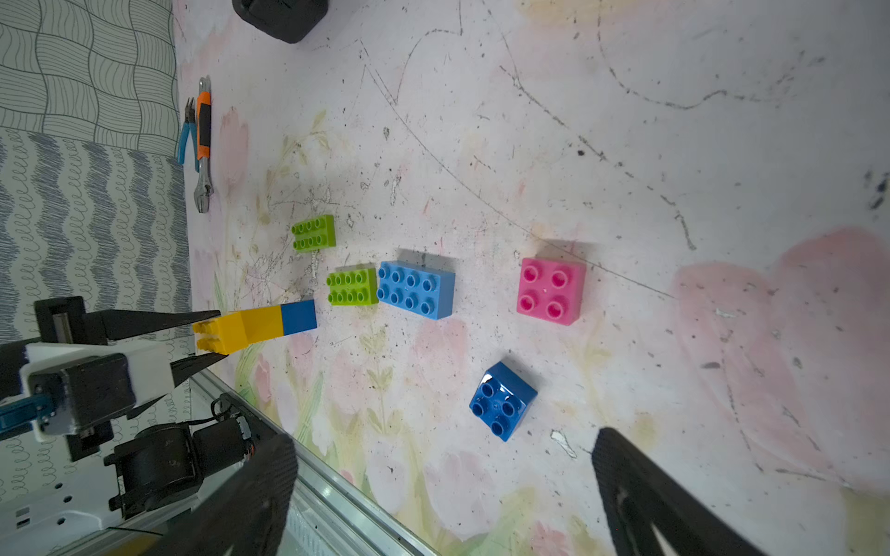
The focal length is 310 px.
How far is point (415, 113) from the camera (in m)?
0.252
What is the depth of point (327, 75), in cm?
31.9
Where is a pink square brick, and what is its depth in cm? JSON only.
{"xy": [551, 281], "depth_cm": 17.1}
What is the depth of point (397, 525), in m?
0.298
